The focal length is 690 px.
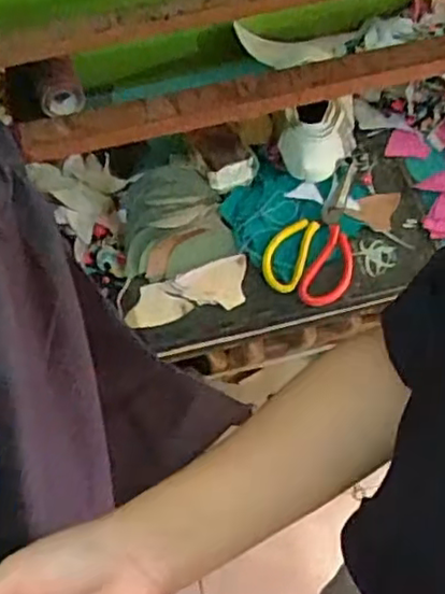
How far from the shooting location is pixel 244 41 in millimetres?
1009

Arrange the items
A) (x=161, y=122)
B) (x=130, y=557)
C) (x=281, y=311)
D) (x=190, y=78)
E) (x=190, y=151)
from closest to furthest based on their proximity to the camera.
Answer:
(x=130, y=557)
(x=161, y=122)
(x=281, y=311)
(x=190, y=151)
(x=190, y=78)

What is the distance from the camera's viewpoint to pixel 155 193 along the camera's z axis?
0.887 meters

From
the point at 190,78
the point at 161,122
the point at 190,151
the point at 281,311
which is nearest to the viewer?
the point at 161,122

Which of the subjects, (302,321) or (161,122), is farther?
(302,321)

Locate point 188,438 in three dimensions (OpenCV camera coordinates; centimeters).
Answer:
(-5.3, 22.7, 112.1)

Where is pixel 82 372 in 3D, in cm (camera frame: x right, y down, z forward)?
(-14.3, 7.8, 72.5)

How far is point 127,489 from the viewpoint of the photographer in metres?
1.094

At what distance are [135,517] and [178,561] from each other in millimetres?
32

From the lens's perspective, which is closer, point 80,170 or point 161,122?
point 161,122

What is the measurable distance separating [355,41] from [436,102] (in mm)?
163

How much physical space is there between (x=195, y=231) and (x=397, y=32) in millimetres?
452

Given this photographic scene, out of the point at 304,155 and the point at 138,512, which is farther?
the point at 304,155

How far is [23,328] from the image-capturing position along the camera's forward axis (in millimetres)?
634

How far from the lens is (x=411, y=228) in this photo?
894 mm

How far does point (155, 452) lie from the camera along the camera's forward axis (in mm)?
1089

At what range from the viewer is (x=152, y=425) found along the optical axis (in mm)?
1032

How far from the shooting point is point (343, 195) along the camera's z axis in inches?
35.50

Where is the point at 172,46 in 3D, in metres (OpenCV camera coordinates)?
(-0.070, -0.354, 0.993)

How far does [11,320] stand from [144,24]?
369 millimetres

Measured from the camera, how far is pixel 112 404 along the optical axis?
950 millimetres

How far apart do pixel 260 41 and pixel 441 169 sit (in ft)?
1.062

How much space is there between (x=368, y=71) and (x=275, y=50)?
362 mm
